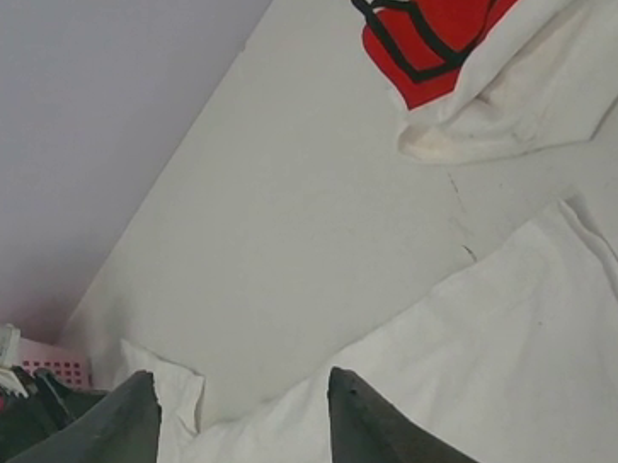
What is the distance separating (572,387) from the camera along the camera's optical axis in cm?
32.6

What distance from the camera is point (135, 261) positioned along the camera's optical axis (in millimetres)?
734

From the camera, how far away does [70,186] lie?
66.8 centimetres

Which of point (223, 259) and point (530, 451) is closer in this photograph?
point (530, 451)

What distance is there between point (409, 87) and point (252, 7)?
24.5 cm

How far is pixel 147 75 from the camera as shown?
0.583 m

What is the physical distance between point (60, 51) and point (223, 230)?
7.80 inches

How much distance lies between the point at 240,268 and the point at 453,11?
0.910 feet

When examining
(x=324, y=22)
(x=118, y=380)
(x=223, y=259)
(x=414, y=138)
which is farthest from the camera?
(x=118, y=380)

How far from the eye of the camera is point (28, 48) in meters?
0.518

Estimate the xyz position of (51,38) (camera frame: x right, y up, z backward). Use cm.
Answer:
(-20.1, 15.0, -51.9)

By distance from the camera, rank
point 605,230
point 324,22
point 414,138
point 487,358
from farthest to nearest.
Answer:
point 324,22
point 414,138
point 487,358
point 605,230

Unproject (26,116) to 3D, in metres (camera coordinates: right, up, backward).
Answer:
(-0.247, 0.100, -0.573)

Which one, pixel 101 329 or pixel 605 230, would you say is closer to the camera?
pixel 605 230

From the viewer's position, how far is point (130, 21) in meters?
0.531

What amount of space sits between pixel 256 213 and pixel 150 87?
0.155 meters

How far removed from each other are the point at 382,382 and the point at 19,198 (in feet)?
1.422

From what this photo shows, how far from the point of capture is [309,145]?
0.508m

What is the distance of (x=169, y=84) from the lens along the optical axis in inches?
23.66

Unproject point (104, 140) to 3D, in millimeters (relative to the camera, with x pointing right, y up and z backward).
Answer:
(-195, 86, -629)

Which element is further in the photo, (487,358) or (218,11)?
(218,11)

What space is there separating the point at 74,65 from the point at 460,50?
0.328m

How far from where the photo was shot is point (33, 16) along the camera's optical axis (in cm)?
49.7
